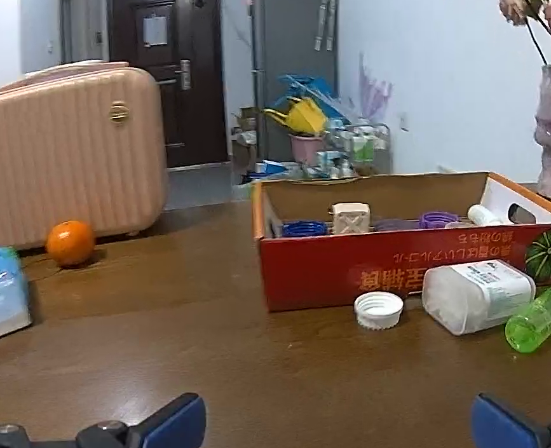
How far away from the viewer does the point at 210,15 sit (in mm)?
4448

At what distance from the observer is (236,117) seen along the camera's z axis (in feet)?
15.323

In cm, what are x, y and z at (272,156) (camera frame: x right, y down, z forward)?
(-2.3, -47.3, 329.4)

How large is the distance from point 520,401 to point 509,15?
679 millimetres

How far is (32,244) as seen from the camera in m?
0.617

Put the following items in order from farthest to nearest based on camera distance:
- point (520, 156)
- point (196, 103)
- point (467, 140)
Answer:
point (196, 103) → point (467, 140) → point (520, 156)

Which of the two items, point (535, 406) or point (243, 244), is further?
point (243, 244)

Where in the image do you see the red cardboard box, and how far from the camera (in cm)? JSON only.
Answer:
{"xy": [407, 265], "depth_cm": 41.0}

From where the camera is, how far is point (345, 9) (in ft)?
9.039

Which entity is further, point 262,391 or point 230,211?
point 230,211

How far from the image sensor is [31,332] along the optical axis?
0.418 meters

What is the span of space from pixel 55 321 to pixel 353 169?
194.2 cm

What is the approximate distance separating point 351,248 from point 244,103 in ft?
14.735

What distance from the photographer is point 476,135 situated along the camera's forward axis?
1.435m

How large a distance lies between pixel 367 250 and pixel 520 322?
0.470 ft

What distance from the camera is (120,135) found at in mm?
599

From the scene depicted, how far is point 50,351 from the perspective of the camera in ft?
1.255

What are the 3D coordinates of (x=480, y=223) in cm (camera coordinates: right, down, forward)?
(26.0, -0.5, 56.9)
